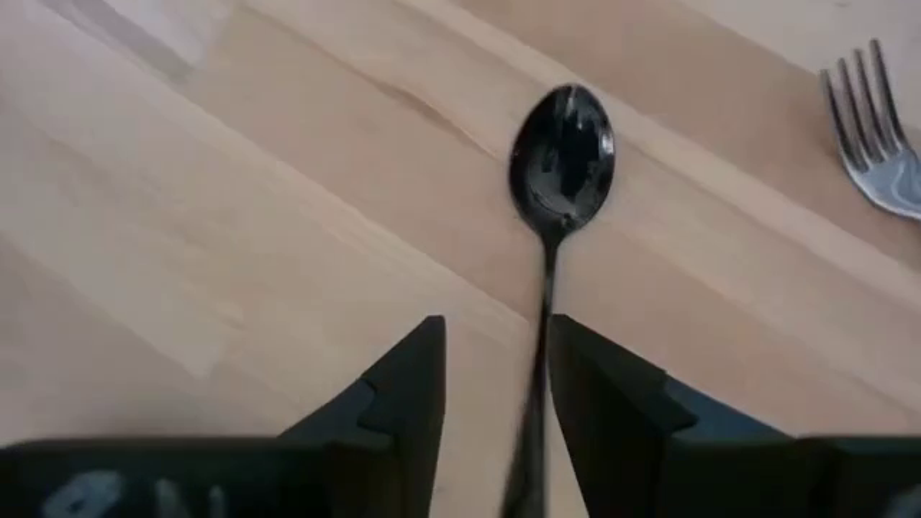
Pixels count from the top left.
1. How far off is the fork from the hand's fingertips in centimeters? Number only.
15.5
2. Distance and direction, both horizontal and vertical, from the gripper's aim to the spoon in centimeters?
2.3 right and 0.7 up
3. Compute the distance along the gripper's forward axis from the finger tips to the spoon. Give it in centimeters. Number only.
6.3
